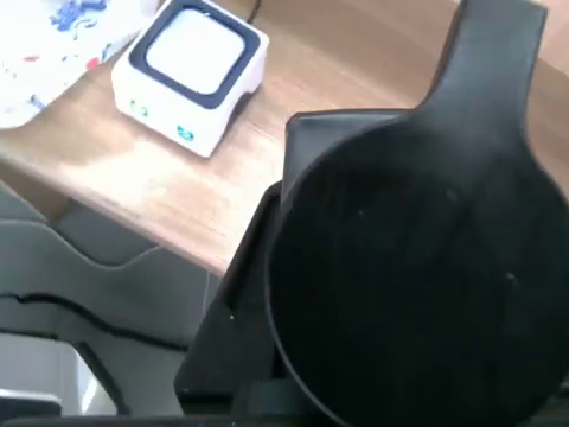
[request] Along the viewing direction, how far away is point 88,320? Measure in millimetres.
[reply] 993 millimetres
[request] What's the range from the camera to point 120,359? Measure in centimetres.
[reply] 98.6 centimetres
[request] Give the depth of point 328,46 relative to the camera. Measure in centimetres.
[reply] 46.5 centimetres
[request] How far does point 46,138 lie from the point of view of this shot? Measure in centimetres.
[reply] 36.8 centimetres
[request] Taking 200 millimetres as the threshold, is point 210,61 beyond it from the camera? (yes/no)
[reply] yes
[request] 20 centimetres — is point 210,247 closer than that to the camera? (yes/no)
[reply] no
